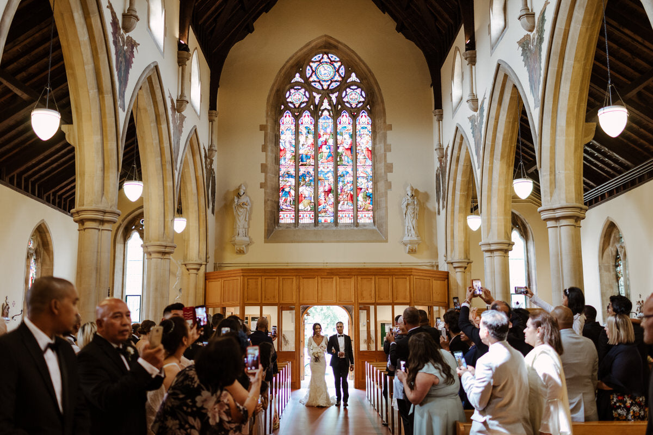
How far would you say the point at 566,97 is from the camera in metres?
7.91

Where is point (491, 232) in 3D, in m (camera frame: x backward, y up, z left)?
(-11.20, -0.27, -2.96)

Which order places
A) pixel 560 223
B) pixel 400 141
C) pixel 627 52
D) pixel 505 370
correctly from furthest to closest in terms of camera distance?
pixel 400 141
pixel 627 52
pixel 560 223
pixel 505 370

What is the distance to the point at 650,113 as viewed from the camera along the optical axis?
1112 cm

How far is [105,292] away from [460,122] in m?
8.30

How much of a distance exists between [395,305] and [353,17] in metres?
7.66

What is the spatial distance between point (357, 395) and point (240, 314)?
343 cm

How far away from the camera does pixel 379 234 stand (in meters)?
15.5

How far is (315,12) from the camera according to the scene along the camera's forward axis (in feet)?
53.6

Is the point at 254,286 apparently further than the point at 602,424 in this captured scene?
Yes

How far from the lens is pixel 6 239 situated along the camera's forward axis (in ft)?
39.5

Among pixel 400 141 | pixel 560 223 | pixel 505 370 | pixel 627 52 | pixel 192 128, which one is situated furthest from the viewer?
pixel 400 141

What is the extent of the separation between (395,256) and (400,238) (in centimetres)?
45

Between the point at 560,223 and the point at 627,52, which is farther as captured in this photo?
the point at 627,52

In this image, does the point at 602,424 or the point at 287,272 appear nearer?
the point at 602,424

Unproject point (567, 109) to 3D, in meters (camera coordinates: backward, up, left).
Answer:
(-7.95, 1.38, -3.07)

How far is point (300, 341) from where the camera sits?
44.4 ft

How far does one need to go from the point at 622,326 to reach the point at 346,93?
13280 millimetres

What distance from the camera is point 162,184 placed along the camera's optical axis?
1112cm

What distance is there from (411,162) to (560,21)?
8226mm

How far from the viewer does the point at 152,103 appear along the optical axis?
10.4 m

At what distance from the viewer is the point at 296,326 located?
13695mm

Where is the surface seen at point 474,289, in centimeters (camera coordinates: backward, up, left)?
(-482, -55, -114)
